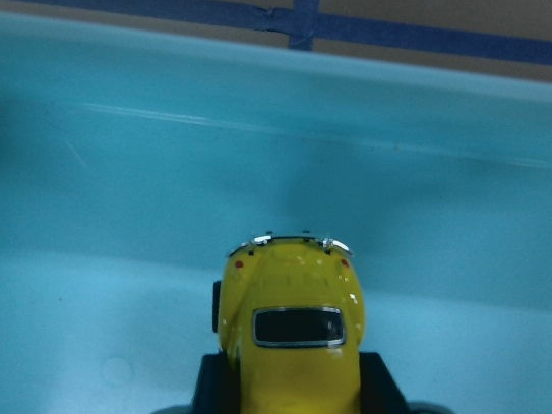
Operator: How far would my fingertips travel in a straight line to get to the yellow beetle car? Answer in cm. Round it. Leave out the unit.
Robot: 3
